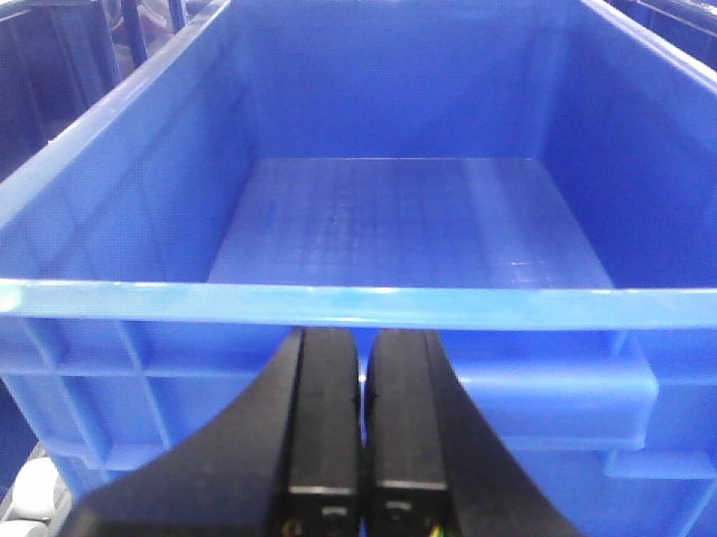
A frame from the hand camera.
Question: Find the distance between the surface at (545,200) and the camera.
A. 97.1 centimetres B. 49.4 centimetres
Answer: B.

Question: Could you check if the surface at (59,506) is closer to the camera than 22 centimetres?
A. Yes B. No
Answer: B.

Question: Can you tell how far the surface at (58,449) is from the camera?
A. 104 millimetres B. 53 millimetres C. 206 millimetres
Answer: C.

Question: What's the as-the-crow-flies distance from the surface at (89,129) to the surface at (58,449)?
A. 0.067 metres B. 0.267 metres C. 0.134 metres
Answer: C.

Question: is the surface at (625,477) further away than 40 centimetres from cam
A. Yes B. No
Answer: B.

